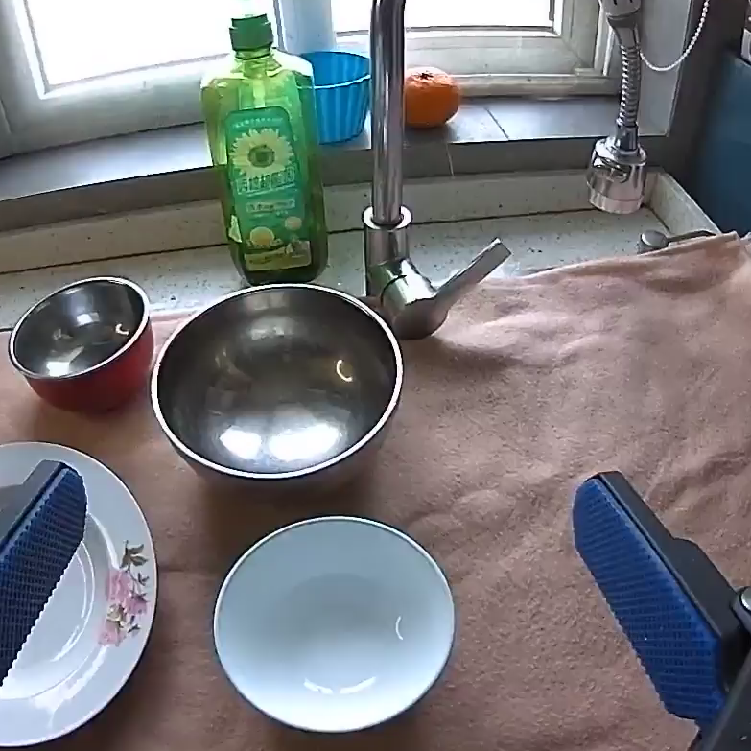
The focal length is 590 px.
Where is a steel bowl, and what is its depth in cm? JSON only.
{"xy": [276, 386], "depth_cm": 36.8}
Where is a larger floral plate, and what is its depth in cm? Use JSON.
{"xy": [80, 654], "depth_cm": 26.7}
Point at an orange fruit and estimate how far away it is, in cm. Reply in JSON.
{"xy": [431, 96], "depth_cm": 56.1}
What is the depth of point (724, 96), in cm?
49.4
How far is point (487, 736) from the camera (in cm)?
23.7
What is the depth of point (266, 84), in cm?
42.6
